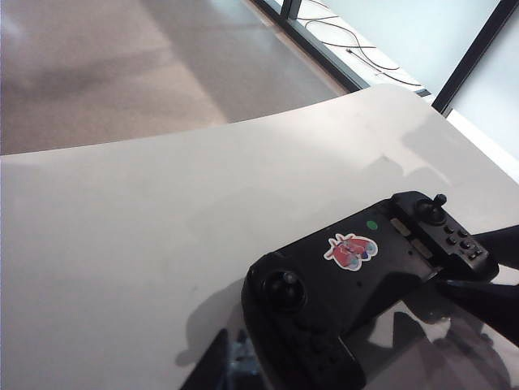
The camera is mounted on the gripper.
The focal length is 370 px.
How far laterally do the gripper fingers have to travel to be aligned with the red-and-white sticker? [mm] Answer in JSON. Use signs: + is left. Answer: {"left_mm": -82}
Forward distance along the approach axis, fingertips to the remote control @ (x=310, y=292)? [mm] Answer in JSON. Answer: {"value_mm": 144}
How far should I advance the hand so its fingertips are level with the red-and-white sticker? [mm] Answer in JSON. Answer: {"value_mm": 199}
